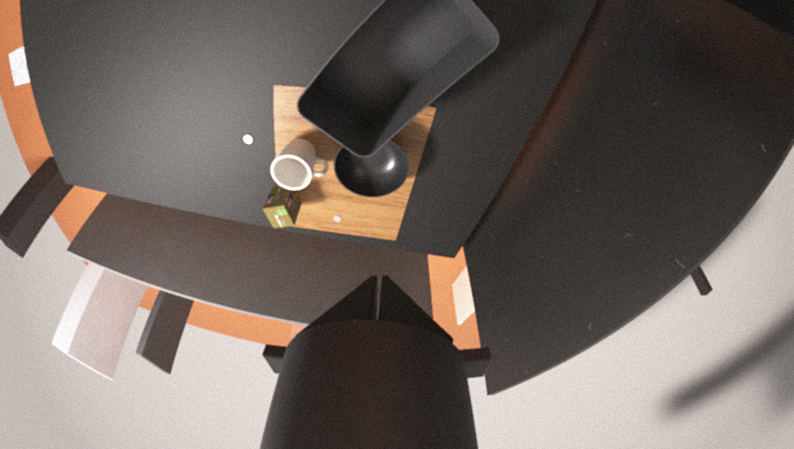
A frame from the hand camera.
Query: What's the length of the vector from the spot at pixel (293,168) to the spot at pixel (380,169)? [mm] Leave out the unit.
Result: 196
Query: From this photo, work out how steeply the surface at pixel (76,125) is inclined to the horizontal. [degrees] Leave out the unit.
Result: 0
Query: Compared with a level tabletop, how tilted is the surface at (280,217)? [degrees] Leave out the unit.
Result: 0
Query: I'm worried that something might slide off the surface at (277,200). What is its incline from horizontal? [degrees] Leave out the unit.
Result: 90
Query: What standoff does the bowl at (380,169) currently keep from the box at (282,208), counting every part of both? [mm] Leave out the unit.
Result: 135
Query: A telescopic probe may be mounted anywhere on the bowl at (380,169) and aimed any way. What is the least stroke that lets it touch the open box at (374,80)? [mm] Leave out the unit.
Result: 6
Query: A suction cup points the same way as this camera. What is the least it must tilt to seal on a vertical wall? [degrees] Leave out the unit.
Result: 44
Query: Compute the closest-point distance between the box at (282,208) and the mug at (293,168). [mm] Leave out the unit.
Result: 53
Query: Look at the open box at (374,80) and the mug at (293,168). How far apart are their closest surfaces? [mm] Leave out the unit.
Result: 110
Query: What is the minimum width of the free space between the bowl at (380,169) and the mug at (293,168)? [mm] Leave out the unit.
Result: 15
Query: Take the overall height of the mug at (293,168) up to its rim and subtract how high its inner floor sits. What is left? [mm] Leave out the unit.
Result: 76
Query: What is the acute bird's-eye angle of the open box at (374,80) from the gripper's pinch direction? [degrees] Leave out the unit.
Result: 45
